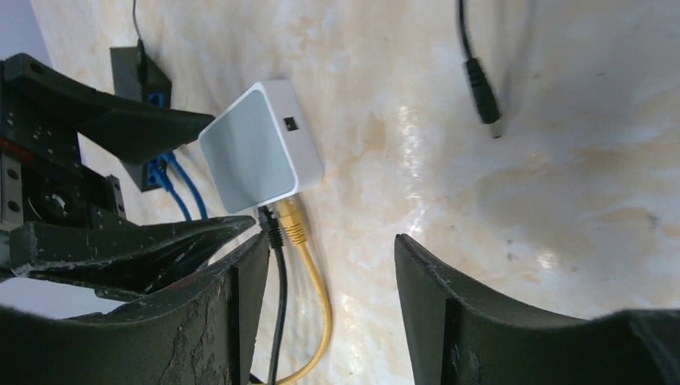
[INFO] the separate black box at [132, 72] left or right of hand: left
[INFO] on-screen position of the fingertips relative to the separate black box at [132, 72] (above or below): below
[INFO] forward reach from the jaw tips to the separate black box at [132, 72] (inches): 8.1
